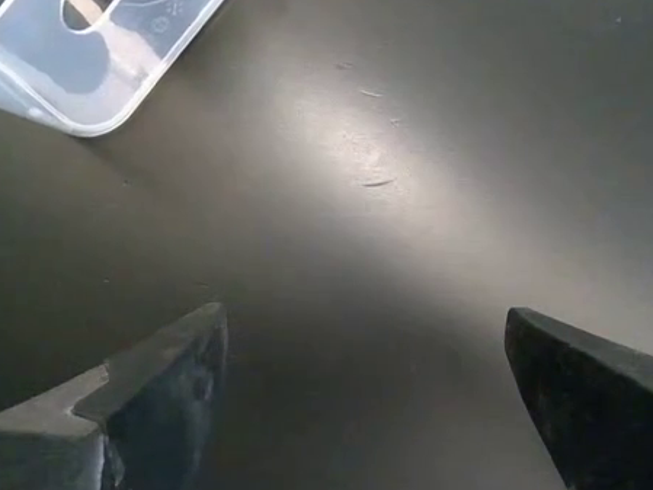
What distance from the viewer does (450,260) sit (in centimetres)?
19.2

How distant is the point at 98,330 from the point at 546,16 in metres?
0.233

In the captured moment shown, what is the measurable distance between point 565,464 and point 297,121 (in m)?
0.160

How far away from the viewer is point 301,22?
0.206 m

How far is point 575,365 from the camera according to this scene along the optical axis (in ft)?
0.266

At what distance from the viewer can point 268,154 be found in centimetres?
20.2

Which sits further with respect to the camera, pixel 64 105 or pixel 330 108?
pixel 330 108

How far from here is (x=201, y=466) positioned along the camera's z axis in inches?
7.56

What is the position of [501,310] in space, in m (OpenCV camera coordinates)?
(0.070, 0.026, 0.189)

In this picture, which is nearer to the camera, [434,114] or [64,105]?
[64,105]

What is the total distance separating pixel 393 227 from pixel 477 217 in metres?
0.035

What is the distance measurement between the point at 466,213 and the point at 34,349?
0.633 feet

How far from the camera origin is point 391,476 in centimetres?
18.6

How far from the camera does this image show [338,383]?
19.1 centimetres

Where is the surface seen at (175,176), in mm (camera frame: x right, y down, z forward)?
(-66, -30, 204)

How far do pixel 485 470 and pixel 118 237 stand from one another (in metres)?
0.179

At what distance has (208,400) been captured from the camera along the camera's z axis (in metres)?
0.096

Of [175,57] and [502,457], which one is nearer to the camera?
[502,457]

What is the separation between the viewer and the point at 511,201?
192 millimetres

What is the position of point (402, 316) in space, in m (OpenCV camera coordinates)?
(0.031, 0.029, 0.191)

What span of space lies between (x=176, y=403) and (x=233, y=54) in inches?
6.69
